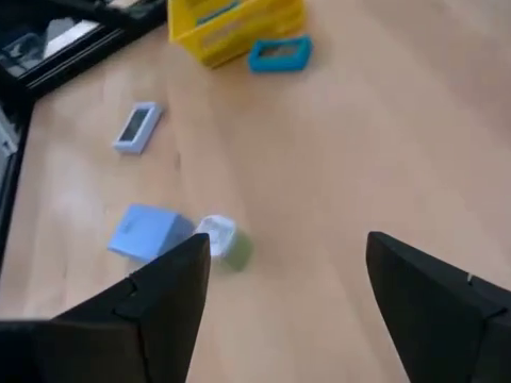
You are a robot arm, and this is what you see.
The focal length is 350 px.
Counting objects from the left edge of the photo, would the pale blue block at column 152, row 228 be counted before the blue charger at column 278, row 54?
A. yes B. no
A
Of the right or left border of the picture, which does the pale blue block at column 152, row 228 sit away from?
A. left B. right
B
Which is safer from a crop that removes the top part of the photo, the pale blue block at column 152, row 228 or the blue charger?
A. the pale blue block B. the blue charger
A
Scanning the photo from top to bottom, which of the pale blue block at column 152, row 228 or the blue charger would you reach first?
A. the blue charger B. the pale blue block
A
